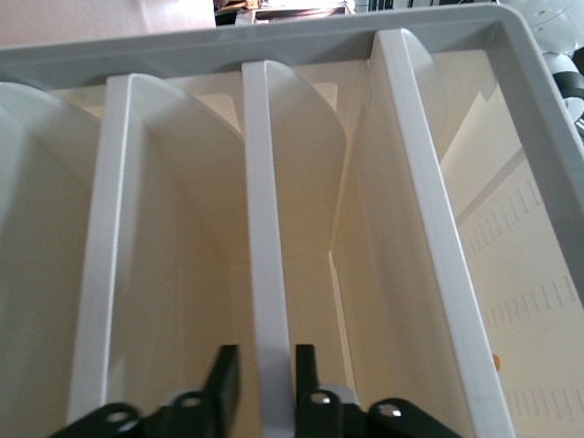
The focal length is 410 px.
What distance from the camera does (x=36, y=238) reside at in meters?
0.222

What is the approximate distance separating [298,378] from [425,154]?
9.8 cm

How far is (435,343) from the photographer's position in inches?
5.91

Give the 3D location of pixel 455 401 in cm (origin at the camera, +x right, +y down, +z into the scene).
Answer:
(5.5, 6.1, 13.6)

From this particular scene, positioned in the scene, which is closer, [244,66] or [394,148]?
[394,148]

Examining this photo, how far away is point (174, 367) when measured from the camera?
236mm

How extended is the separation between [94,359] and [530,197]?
20.6 centimetres

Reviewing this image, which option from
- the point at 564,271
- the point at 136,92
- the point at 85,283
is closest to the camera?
the point at 85,283

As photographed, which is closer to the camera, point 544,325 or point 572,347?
point 572,347

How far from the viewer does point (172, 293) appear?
9.77 inches

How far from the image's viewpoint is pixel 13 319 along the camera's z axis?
0.200m

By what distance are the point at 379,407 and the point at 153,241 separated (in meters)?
0.151

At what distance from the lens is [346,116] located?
9.60 inches

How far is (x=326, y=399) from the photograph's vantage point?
0.384 ft

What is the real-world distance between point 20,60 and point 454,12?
8.47 inches

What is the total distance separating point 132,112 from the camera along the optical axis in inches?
7.75

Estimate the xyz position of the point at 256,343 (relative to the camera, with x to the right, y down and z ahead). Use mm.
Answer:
(-13, 45, 148)

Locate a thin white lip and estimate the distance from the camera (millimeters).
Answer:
[267,272], 159 millimeters
